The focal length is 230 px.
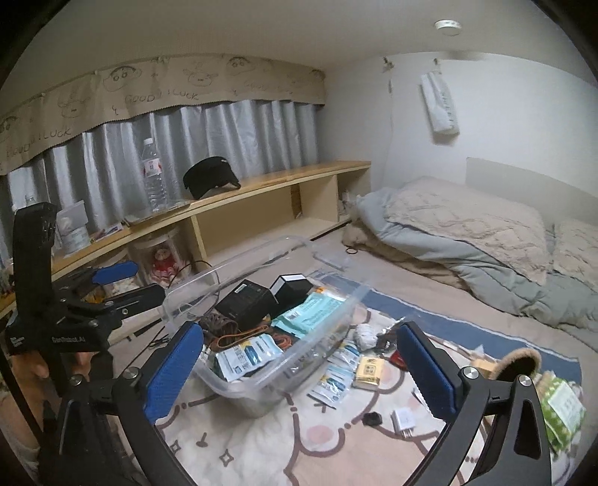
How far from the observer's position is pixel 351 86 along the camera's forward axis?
44.60 inches

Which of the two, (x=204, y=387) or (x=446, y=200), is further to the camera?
(x=446, y=200)

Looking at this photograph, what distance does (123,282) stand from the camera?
60.4 centimetres

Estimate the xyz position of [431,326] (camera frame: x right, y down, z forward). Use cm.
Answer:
(34.8, 18.5, 52.5)

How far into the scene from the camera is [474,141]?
78.2cm

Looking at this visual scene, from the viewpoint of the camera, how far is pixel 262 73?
94.0cm

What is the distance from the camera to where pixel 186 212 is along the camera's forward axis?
626 mm

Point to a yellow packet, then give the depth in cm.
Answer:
(368, 372), 42.9 cm

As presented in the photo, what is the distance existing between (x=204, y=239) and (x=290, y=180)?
1.491ft

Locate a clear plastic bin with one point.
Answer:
[239, 385]

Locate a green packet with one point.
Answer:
(560,407)

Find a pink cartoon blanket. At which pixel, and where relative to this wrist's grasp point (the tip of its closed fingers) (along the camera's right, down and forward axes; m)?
(299, 441), offset (-0.004, 0.295, 0.190)

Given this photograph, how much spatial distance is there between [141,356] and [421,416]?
700mm

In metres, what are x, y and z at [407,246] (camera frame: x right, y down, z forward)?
(0.387, -0.040, 0.773)

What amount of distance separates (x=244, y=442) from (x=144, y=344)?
428 millimetres

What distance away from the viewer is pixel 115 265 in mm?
200

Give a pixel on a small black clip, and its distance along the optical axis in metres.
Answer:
(372, 418), 0.334 metres

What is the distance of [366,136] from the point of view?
1.228 meters

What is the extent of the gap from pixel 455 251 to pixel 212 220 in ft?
3.229

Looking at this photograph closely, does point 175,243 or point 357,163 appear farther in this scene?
point 357,163

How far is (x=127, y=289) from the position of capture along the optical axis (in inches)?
24.18

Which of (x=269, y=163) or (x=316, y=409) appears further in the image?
(x=269, y=163)
